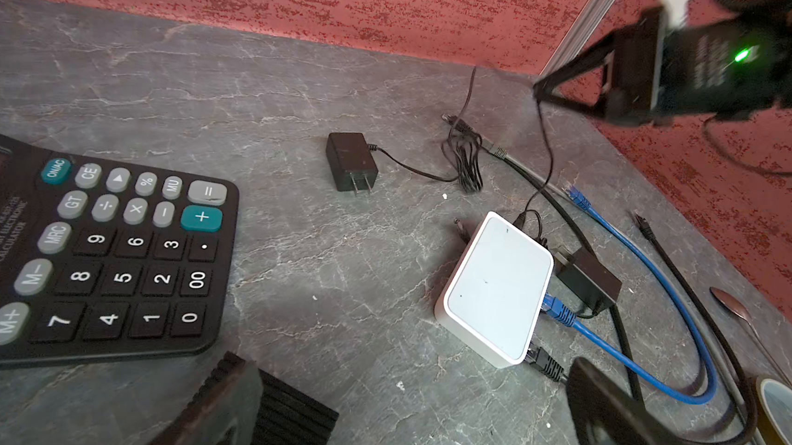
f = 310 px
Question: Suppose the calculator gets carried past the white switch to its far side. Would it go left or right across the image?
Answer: Right.

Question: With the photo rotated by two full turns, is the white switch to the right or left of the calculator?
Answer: Right.

